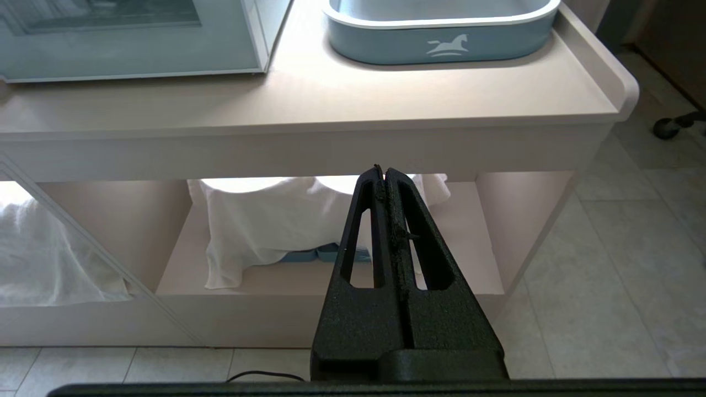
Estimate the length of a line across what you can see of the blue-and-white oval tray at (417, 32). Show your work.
Physical size ≈ 31.8 cm
Edges: (326, 32), (550, 32)
Apparent size = 550 − 326 = 224 px
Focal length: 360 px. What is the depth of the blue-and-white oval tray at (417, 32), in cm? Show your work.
Distance from the camera = focal length × physical size / apparent size = 360 × 31.8 / 224 = 51.1 cm
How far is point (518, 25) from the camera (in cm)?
46.9
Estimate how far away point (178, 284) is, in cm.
86.7
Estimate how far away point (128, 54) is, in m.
0.481
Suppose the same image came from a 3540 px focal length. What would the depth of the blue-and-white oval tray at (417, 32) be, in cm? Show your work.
Distance from the camera = focal length × physical size / apparent size = 3540 × 31.8 / 224 = 502.6 cm
